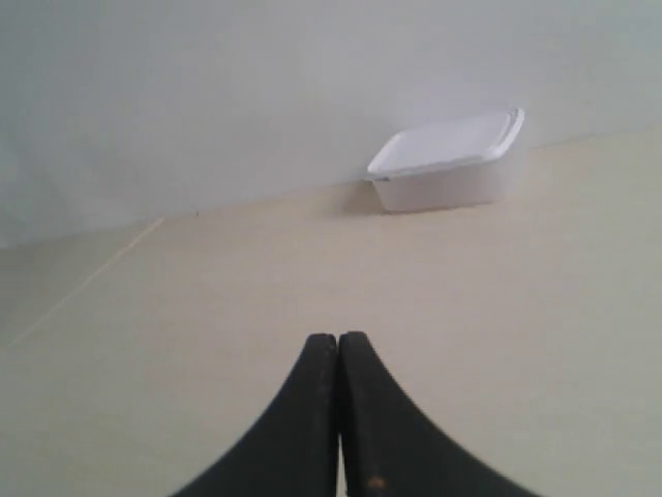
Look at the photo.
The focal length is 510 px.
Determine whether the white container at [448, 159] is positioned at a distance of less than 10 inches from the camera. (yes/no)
No.

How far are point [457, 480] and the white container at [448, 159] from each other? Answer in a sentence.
They're about 21.9 inches apart.

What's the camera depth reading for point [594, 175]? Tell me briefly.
Looks like 22.2 inches.

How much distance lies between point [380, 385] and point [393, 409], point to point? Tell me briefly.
Looks like 0.3 inches.

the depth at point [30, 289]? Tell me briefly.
40.9 inches.

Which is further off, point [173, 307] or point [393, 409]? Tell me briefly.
Looks like point [173, 307].

